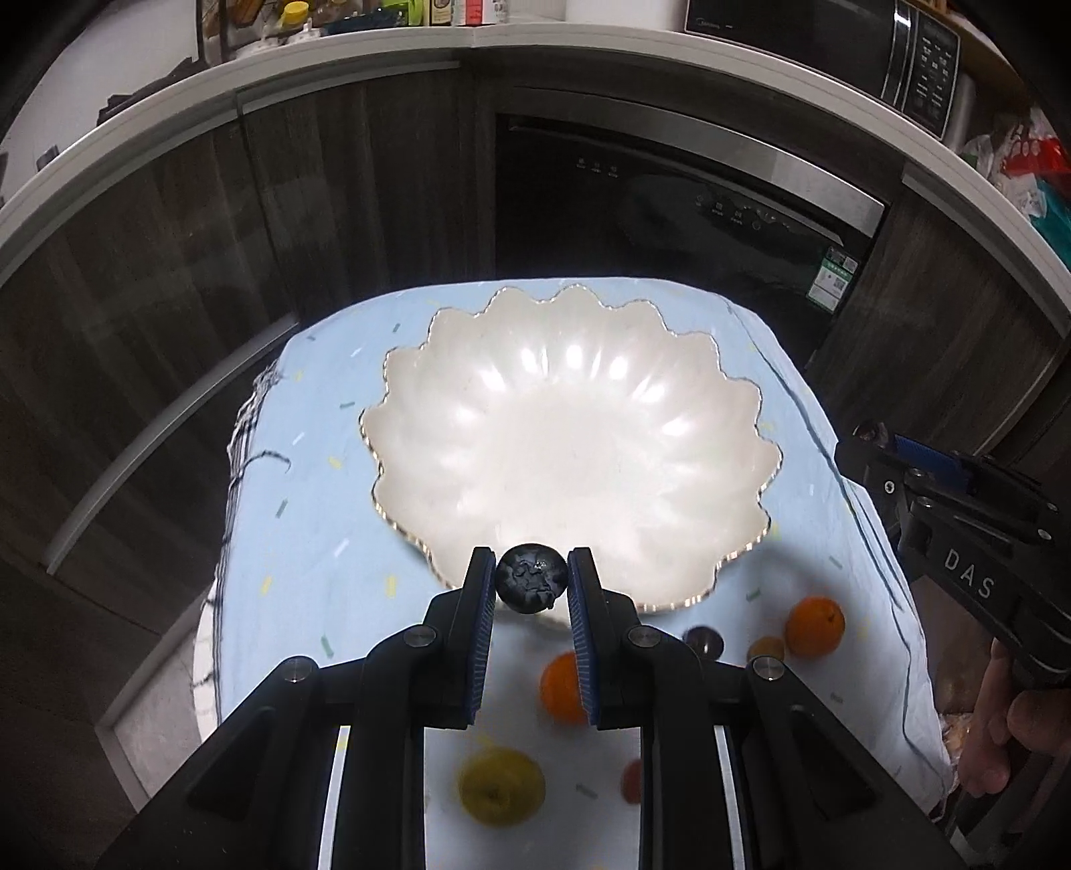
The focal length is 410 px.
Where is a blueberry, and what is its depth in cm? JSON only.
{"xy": [529, 575], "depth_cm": 11.6}
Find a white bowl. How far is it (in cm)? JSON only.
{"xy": [563, 421], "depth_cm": 33.1}
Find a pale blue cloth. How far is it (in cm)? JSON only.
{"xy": [347, 581], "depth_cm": 25.0}
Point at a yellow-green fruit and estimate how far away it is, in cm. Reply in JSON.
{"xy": [500, 784], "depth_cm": 15.2}
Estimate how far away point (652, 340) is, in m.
0.333
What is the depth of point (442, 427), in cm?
30.7
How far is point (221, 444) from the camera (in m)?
0.497
